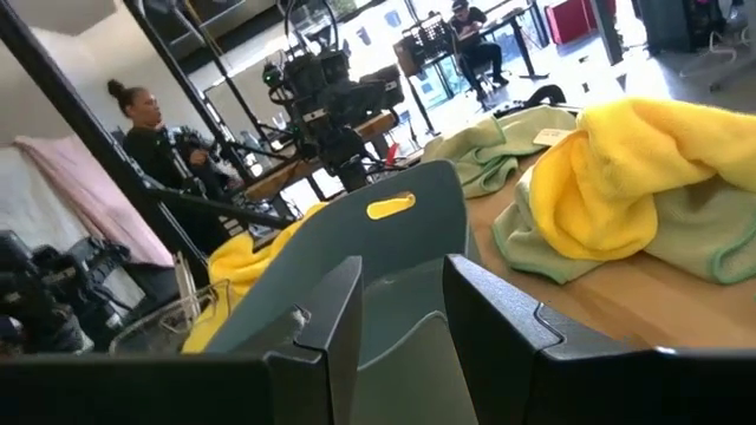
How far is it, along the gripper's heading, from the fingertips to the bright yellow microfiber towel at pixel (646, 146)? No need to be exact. I'd say 16 centimetres.
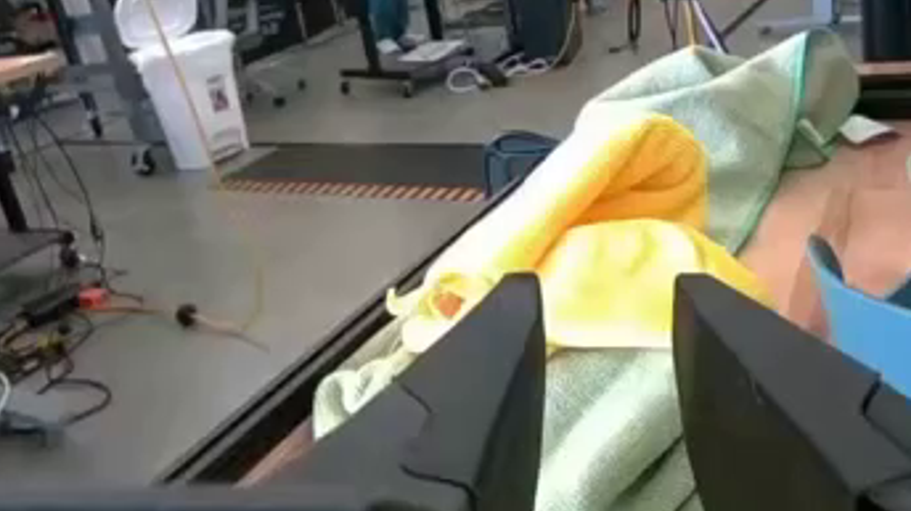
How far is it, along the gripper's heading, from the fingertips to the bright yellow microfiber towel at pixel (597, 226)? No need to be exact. I'd say 24 centimetres.
